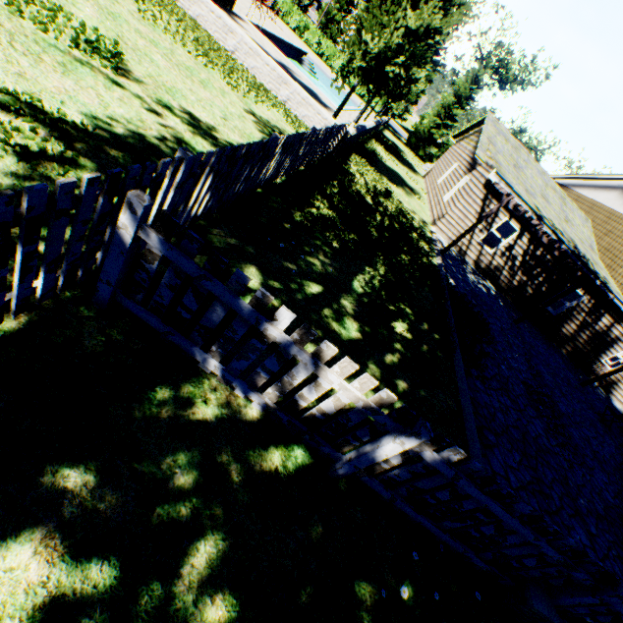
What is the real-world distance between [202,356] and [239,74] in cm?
1159

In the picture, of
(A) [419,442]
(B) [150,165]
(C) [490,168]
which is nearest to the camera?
(B) [150,165]

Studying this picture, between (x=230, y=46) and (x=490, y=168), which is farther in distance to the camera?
(x=490, y=168)

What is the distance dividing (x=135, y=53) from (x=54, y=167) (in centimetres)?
512

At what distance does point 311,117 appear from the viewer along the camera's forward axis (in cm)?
1218

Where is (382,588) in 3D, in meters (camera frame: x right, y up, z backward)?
(0.68, -2.65, -3.00)

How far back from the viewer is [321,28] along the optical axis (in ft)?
159

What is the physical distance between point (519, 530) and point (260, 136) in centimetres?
943

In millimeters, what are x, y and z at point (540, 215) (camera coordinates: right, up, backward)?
(10567, 4409, -14559)

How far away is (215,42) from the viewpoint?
11374 mm

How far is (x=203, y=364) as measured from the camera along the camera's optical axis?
3035 mm

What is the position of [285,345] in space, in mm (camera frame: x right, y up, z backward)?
(-221, -286, -2635)

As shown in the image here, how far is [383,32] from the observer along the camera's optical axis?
10.8 meters

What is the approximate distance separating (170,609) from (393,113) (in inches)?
2532

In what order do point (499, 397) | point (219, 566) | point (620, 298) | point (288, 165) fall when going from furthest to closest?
point (620, 298) → point (499, 397) → point (288, 165) → point (219, 566)

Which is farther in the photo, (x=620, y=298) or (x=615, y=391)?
(x=615, y=391)

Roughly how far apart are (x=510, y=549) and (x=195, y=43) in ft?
45.0

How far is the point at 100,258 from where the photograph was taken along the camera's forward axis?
2924mm

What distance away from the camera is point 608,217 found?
21.1 metres

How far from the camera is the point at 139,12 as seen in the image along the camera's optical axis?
8.43 meters

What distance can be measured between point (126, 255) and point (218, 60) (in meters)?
10.8

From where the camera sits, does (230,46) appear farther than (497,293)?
No

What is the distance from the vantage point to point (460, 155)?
21581 mm
